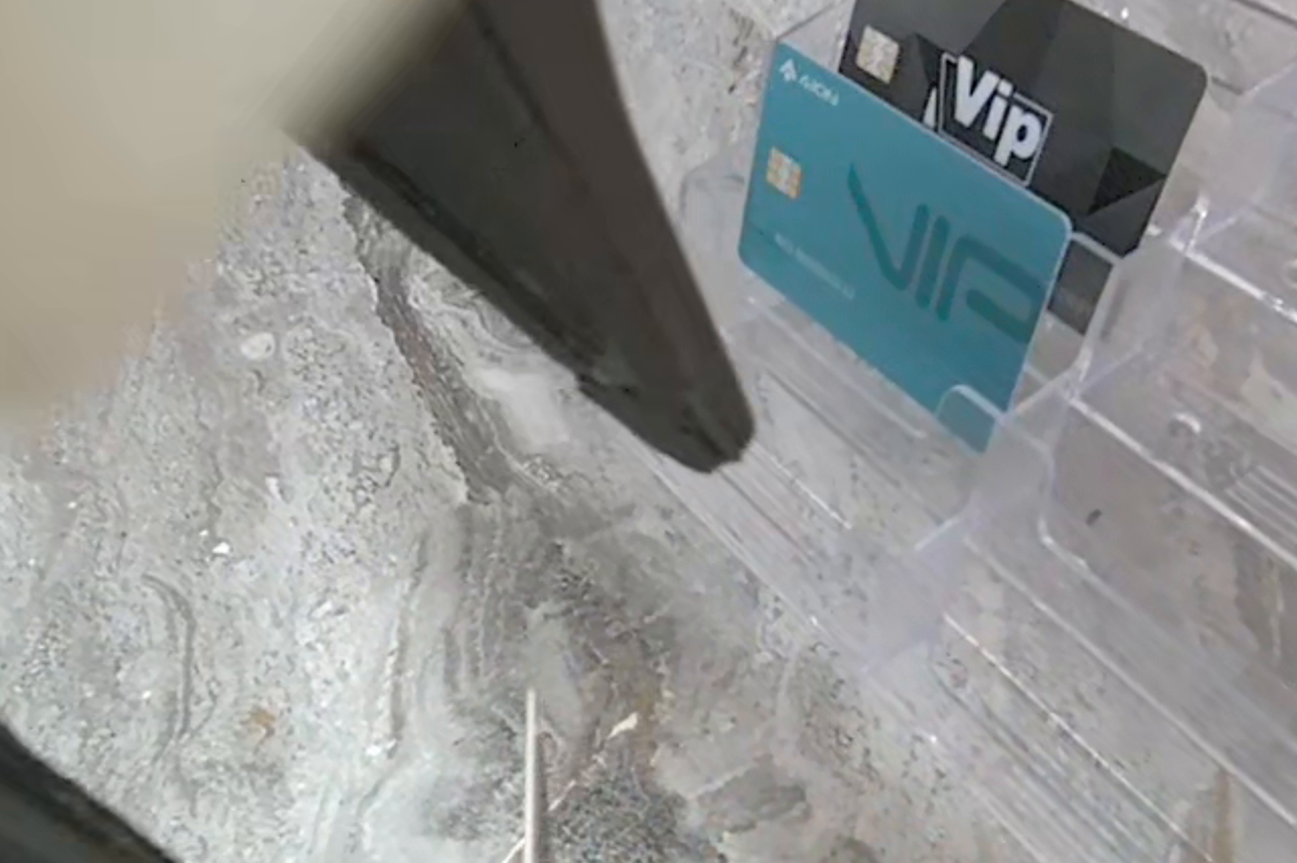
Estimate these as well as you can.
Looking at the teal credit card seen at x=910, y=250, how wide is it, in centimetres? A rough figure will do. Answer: 5 centimetres.
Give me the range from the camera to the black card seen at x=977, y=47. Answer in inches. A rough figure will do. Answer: 11 inches.
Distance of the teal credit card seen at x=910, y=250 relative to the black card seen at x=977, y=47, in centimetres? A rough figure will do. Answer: 4 centimetres.
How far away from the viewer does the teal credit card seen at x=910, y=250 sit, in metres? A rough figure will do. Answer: 0.29 metres.
